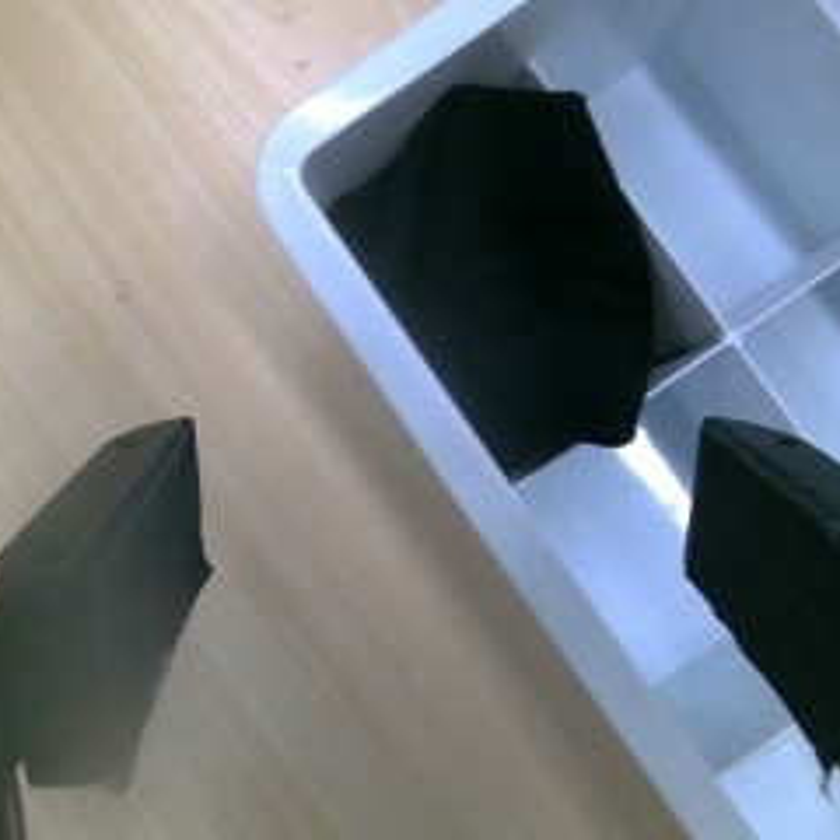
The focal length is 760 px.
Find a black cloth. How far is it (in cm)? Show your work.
Pixel: (488, 229)
Opposite edges: (428, 117), (635, 421)
Size in the image = √((635 - 428)² + (421 - 117)²) = 368 px
Real size ≈ 7.3 cm
Distance = focal length × real size / size in the image = 760 × 7.3 / 368 = 15.1 cm
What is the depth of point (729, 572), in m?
0.09
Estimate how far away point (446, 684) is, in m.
0.21
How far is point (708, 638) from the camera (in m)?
0.21
